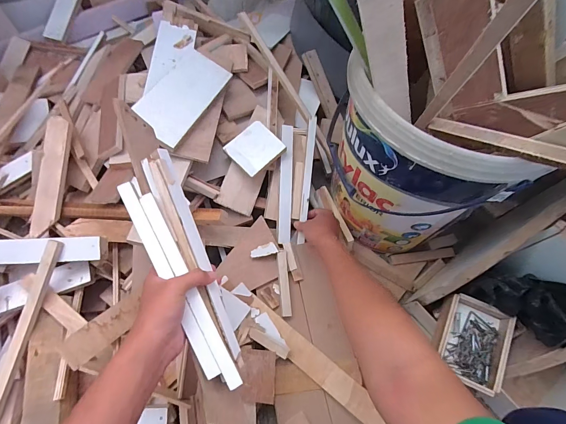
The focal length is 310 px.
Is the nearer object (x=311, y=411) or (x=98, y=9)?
(x=311, y=411)

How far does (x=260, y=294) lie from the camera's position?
0.586 metres

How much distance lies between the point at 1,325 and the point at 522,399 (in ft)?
3.057

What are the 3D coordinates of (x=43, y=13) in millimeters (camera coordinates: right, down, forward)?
(-649, -539, 830)

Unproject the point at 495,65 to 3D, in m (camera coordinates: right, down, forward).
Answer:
(0.224, -0.154, 0.323)

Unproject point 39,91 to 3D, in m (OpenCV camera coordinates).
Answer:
(-0.568, -0.282, 0.717)

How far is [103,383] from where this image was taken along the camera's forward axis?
0.946 feet

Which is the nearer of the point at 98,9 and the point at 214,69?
the point at 214,69

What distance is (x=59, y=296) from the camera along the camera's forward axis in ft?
1.741

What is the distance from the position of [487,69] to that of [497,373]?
44.5cm

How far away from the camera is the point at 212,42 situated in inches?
28.40

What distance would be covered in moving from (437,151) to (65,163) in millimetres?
650

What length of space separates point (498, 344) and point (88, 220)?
28.84 inches

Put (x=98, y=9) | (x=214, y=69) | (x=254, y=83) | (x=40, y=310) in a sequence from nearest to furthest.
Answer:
(x=40, y=310) → (x=214, y=69) → (x=254, y=83) → (x=98, y=9)

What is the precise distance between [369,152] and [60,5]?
0.916 m

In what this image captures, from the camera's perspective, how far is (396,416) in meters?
0.287

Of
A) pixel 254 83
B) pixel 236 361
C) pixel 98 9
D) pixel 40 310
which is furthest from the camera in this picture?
pixel 98 9

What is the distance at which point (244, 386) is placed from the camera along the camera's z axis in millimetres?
527

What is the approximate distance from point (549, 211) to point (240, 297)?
1.645 feet

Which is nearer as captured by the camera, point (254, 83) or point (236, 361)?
point (236, 361)

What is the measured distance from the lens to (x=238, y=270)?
596 mm

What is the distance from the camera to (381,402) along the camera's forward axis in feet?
1.003

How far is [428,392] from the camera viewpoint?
0.907 ft
